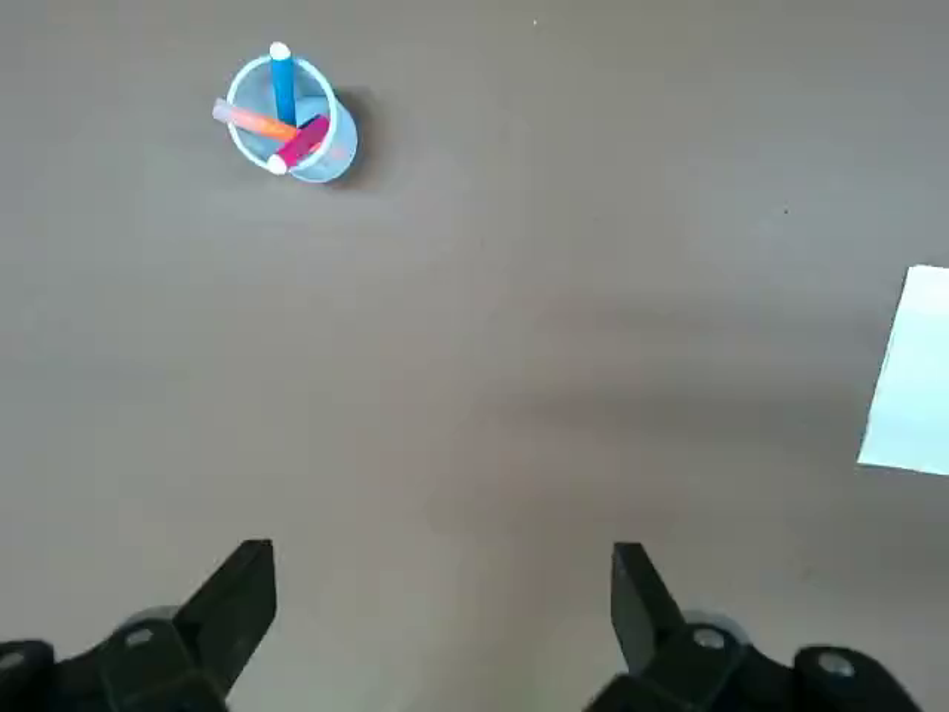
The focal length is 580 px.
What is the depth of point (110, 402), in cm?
59.5
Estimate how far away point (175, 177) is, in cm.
55.3
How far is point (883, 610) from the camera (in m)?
0.632
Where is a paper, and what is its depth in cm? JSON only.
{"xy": [908, 429], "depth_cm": 59.6}
